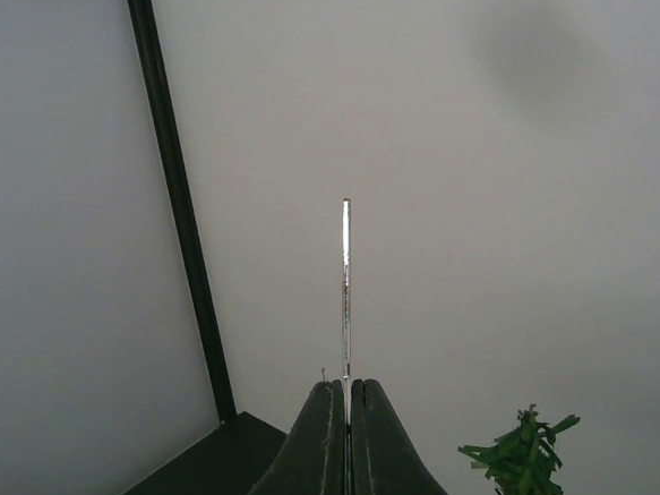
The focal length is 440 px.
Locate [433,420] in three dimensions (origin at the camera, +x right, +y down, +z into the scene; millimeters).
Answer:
(141, 237, 602)

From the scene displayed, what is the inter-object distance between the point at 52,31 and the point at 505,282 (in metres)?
0.742

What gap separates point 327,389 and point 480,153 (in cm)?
41.9

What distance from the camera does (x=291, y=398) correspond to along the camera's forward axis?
0.816 metres

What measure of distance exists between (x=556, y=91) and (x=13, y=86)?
71.6 centimetres

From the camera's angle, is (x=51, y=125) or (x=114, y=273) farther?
(x=114, y=273)

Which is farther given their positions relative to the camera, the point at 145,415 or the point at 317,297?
the point at 145,415

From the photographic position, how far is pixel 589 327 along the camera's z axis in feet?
1.421

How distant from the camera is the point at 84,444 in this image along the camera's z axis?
76.0cm

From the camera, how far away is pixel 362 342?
649 mm

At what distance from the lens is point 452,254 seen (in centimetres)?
51.0

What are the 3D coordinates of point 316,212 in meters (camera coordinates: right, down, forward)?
(-0.019, -0.050, 0.634)

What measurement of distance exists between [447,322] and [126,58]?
68.3 cm

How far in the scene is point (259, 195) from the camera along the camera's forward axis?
0.704 m

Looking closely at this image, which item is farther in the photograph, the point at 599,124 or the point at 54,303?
the point at 54,303

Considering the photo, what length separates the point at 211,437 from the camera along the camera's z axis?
0.883 meters

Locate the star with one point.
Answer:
[344,282]

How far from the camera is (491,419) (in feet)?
1.773
